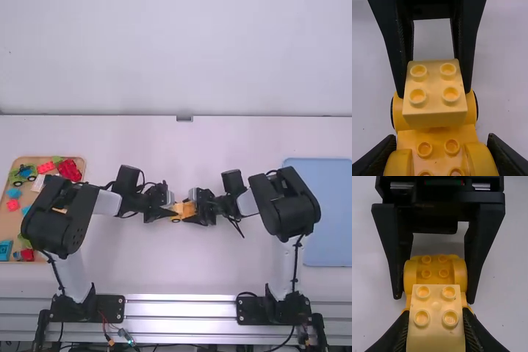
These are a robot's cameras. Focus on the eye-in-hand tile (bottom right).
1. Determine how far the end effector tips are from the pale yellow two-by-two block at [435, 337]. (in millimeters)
18 mm
